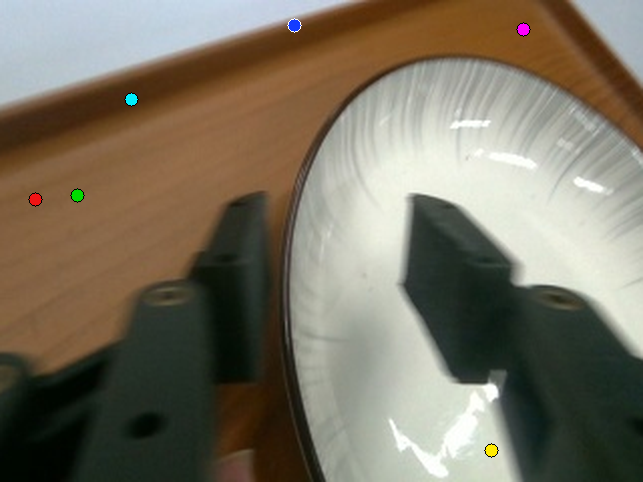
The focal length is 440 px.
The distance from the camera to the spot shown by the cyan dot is 118 mm.
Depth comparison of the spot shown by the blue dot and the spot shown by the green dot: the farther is the spot shown by the blue dot.
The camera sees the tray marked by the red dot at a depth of 102 mm.
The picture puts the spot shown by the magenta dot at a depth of 237 mm.
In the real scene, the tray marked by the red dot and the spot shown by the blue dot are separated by 100 mm, point to point.
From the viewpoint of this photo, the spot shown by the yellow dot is 129 mm away.
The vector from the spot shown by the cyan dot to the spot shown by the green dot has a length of 31 mm.
